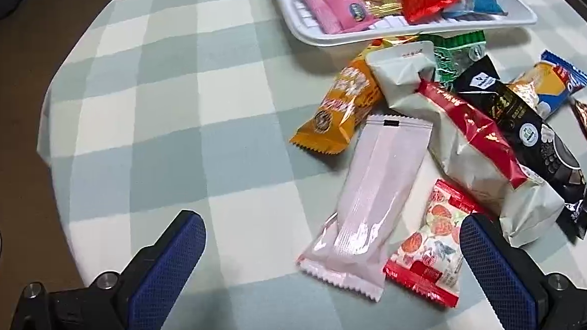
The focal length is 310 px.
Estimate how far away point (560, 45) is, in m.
0.298
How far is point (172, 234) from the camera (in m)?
0.088
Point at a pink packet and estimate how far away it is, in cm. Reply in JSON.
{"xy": [348, 255], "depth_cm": 14.6}
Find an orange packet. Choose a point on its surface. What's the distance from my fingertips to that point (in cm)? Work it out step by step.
Where the fingertips would meet: pixel (331, 207), depth ≈ 13.1 cm
Orange packet: pixel (354, 93), depth ≈ 18.5 cm
Ahead = object depth - fingertip depth = 18.5 - 13.1 = 5.4 cm
Right of the fingertips ≈ 1.4 cm
Down from the fingertips ≈ -5.4 cm
Distance = sqrt(ahead^2 + right^2 + down^2) = sqrt(5.4^2 + 1.4^2 + (-5.4)^2) = 7.8 cm
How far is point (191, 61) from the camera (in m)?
0.229
